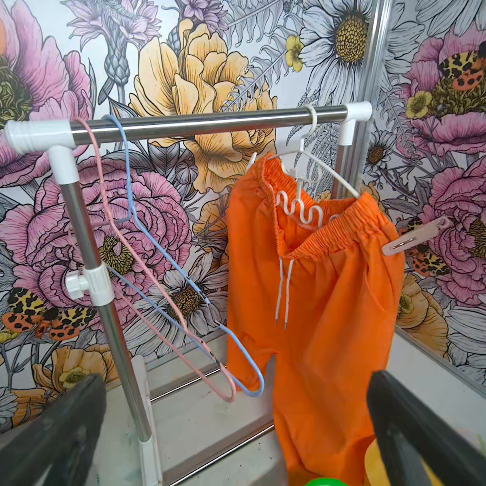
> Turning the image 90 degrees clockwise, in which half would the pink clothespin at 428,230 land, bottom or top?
bottom
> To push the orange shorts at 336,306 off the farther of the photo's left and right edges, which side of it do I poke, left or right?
right
